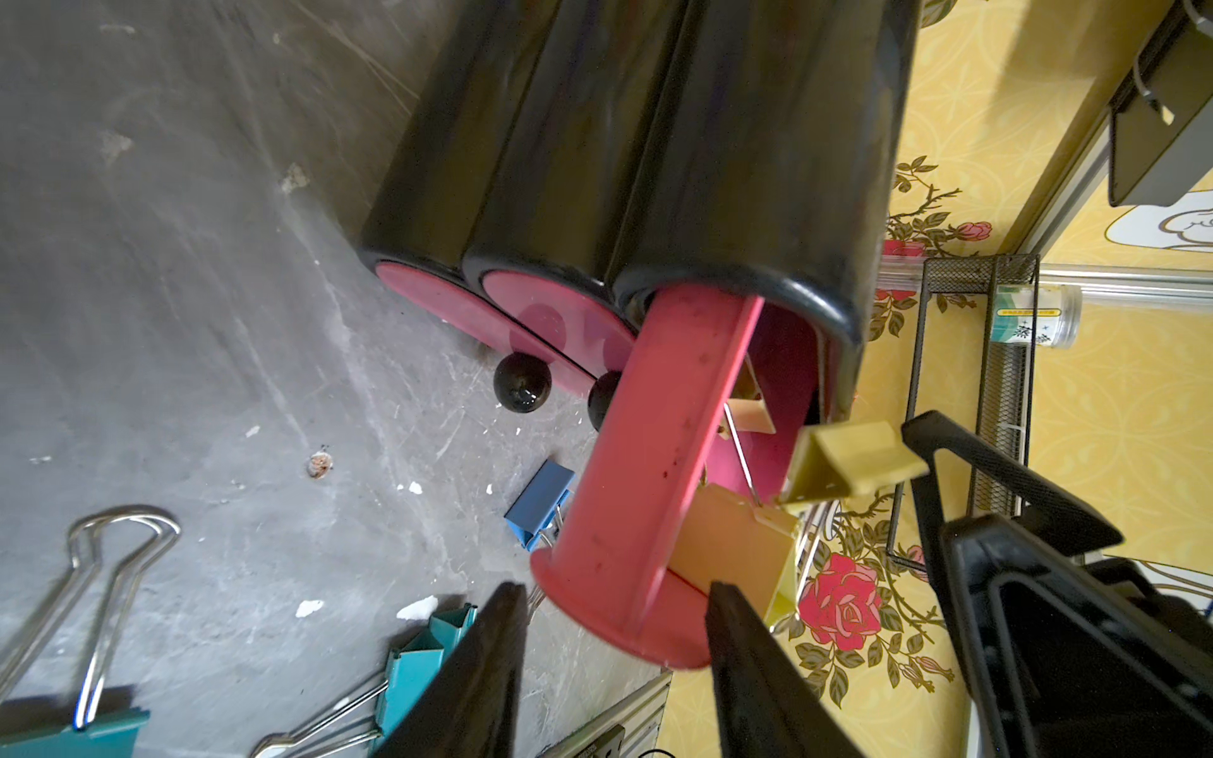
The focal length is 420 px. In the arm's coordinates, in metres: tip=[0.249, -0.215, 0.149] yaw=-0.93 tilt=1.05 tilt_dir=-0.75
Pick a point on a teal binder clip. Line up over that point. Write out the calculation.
Teal binder clip: at (124, 722)
Going straight down, the gripper lands at: (609, 606)
Offset right in the image ≈ -0.061 m
Offset up in the image ≈ -0.058 m
Image right, in the arm's axes = (cos(yaw), sin(yaw)) = (cos(-0.93), sin(-0.93)) = (0.598, -0.802)
Image up, in the arm's axes = (-sin(yaw), cos(yaw)) = (0.802, 0.598)
Move = offset right * image right + offset up * image up = -0.061 * (0.598, -0.802) + (-0.058) * (0.802, 0.598) = (-0.083, 0.014) m
Target = tip + move = (0.249, -0.215) + (-0.083, 0.014) = (0.166, -0.201) m
Length of the move = sqrt((-0.083)^2 + 0.014^2) = 0.084 m
Lined up already (within 0.02 m)? 0.084 >= 0.02, so no
